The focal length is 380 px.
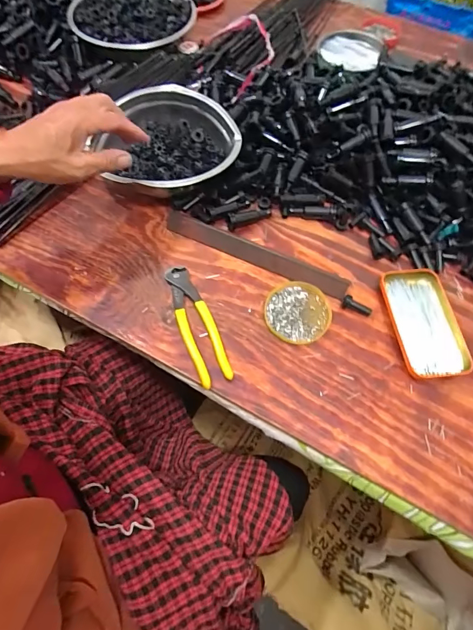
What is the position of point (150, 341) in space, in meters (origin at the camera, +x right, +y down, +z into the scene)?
(-0.107, 0.033, 0.469)

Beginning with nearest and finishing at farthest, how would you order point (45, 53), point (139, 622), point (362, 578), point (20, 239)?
point (139, 622), point (20, 239), point (45, 53), point (362, 578)

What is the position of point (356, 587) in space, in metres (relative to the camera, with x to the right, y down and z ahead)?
(0.310, 0.701, 0.975)

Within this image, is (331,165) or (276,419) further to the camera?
(331,165)

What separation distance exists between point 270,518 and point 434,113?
655 millimetres

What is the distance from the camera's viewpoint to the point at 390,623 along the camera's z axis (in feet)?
2.94

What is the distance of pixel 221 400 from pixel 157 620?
0.28m

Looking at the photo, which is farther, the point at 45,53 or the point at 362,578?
the point at 362,578

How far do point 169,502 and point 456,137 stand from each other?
2.154ft

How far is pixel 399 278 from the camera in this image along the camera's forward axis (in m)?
0.51

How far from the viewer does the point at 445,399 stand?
0.44m

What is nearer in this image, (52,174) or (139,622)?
(52,174)

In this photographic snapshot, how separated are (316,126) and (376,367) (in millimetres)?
369

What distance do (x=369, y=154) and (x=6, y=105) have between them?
0.63 metres

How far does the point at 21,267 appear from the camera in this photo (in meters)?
0.52

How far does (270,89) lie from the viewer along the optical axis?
64.8 centimetres

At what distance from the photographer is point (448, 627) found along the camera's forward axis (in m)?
0.85

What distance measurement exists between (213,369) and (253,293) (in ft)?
0.39

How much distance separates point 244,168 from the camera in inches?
22.52

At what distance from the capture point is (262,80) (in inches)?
26.08

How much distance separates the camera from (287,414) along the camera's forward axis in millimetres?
431

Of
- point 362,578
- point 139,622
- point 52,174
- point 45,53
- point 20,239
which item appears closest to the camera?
point 52,174

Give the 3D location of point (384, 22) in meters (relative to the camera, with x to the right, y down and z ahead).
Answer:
(0.314, -0.619, 0.791)
